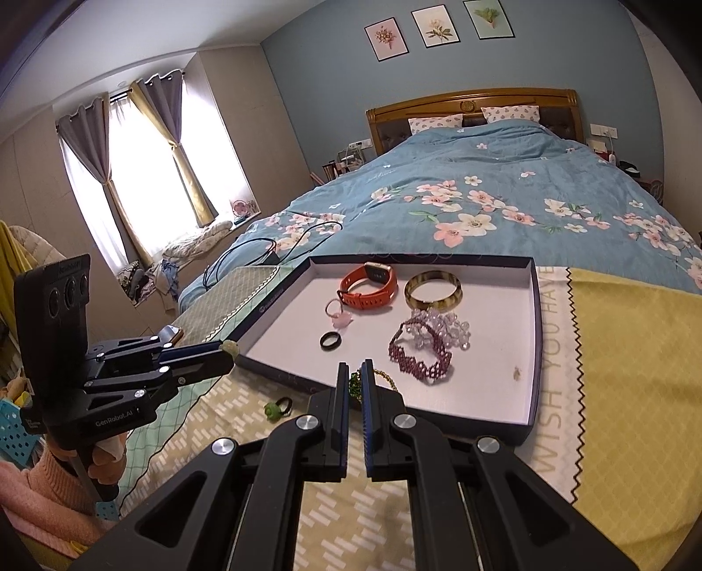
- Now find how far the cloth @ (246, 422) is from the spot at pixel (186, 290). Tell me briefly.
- About 38.9 in.
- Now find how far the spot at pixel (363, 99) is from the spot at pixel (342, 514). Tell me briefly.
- About 106.5 in.
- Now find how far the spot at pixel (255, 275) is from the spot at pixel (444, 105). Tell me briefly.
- About 81.6 in.
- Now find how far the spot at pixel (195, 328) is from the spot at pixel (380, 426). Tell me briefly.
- About 16.1 in.
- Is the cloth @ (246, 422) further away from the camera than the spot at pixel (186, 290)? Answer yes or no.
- No
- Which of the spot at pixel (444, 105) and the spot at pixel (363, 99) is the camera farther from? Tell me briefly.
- the spot at pixel (363, 99)
